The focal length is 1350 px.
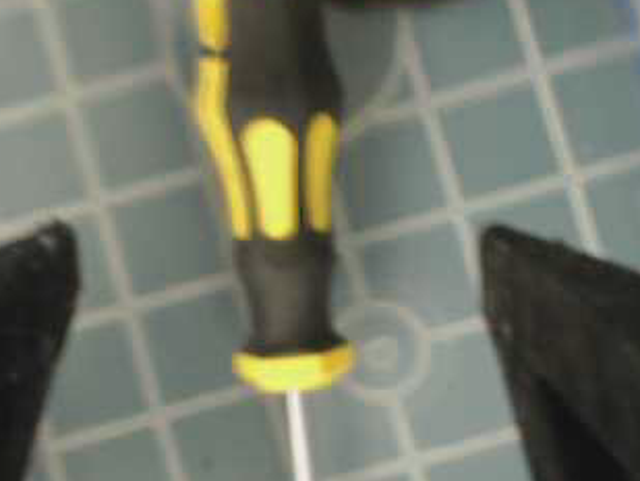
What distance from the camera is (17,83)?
0.973 ft

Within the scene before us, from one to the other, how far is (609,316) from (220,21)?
6.56 inches

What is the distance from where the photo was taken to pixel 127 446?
0.299 meters

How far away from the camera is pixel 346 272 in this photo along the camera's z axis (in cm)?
29.0

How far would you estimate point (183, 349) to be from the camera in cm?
29.5

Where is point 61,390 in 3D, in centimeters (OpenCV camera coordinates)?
(-5.8, 3.3, 30.0)

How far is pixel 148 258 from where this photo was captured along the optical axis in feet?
0.967

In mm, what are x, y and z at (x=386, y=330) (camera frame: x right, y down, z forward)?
(14, 19, 289)

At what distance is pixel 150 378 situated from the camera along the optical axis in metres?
0.297

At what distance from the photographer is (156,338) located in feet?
0.970

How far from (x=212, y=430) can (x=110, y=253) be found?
4.5 centimetres

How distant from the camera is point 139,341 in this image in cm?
29.6

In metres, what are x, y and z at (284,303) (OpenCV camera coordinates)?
(-0.007, 0.013, 0.269)

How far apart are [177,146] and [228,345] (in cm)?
4.5

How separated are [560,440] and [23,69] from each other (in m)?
0.197

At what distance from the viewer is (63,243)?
0.480 feet

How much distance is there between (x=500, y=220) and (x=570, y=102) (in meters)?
0.029

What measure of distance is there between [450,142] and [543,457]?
16.2 cm
